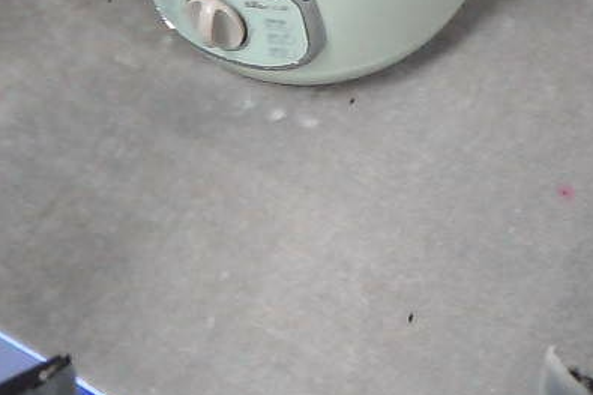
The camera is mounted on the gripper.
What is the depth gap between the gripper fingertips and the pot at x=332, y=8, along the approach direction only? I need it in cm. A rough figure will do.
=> 30cm
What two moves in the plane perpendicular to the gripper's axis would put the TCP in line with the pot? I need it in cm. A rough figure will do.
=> right by 1cm and up by 6cm
